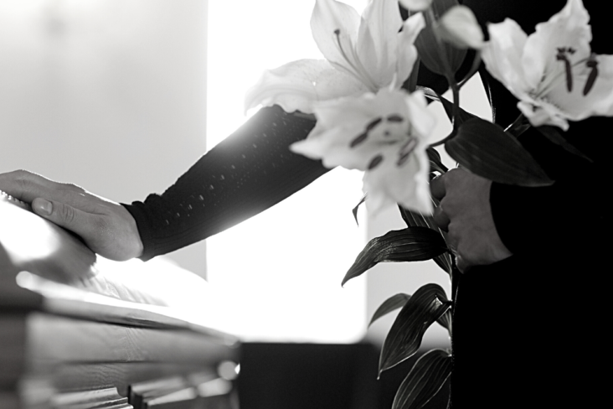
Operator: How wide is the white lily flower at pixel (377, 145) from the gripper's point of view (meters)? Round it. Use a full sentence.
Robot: The span of the white lily flower at pixel (377, 145) from edge to edge is 0.14 m.
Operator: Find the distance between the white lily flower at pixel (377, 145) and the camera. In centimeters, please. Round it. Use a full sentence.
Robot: Seen from the camera, the white lily flower at pixel (377, 145) lies at a depth of 110 cm.
